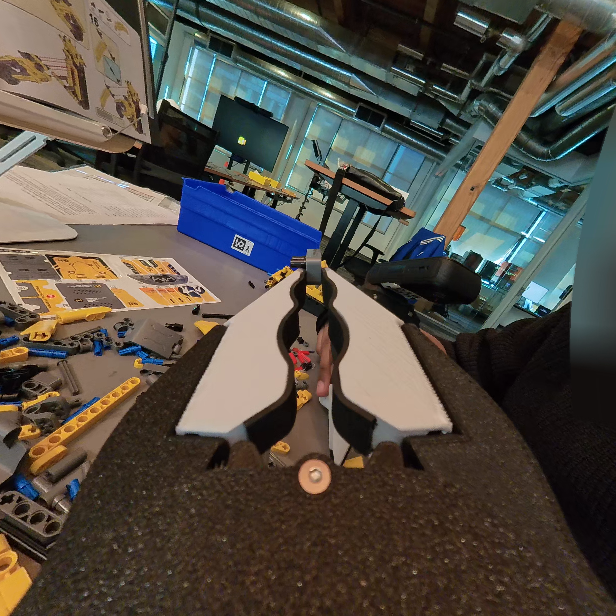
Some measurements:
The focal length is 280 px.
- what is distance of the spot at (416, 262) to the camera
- Approximately 22.1 cm.
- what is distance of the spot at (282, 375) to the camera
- Approximately 7.8 cm.
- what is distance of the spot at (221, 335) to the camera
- Approximately 9.2 cm.
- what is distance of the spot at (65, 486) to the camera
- Approximately 14.5 cm.
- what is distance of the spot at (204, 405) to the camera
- Approximately 7.0 cm.
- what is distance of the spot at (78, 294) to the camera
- Approximately 27.7 cm.
